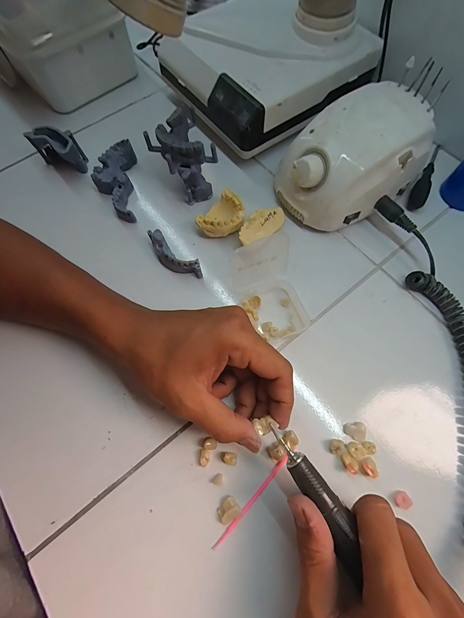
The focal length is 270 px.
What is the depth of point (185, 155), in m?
0.269
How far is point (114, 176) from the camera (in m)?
0.303
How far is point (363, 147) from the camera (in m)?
0.237
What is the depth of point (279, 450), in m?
0.219
